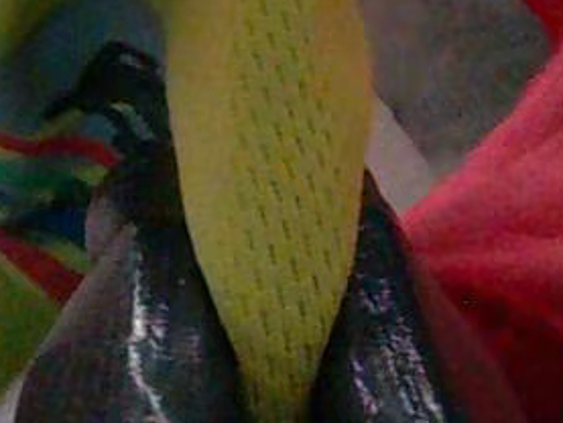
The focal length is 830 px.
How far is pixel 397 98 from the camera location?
0.805 metres

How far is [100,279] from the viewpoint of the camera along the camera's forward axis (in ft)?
0.209

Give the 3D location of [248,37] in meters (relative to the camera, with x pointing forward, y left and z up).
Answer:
(0.059, 0.002, 0.013)

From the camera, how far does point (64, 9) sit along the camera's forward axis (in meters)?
0.092

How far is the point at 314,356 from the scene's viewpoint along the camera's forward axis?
6.2 cm

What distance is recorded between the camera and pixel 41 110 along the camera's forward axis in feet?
0.383

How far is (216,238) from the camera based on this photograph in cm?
6.1

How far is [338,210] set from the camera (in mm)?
62

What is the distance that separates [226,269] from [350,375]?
11mm

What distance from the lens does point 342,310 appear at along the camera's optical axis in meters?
0.063

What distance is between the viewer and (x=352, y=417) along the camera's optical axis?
0.059m

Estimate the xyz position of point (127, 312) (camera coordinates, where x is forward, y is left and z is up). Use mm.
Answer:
(59, 11, -7)

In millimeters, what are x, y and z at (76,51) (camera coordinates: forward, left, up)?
(101, 26, 20)

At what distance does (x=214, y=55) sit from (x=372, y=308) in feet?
0.071

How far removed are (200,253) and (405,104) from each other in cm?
76.1
